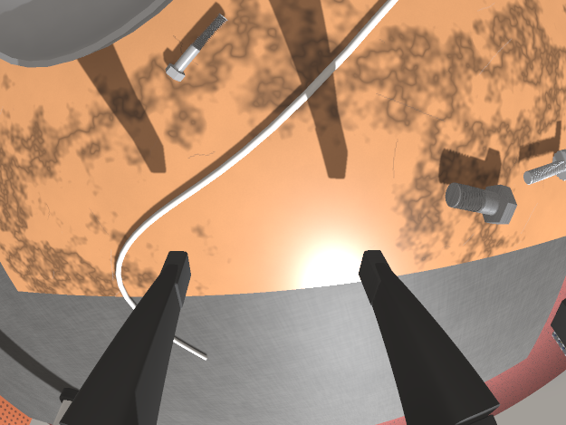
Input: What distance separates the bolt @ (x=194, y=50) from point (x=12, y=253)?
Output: 9.5 inches
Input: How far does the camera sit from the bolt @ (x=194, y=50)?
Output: 4.6 inches
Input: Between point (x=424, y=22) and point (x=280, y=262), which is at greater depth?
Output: point (x=280, y=262)
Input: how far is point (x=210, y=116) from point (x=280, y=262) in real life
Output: 4.0 inches
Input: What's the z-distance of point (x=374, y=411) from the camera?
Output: 13.0 inches
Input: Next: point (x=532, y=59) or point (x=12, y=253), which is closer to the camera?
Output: point (x=532, y=59)
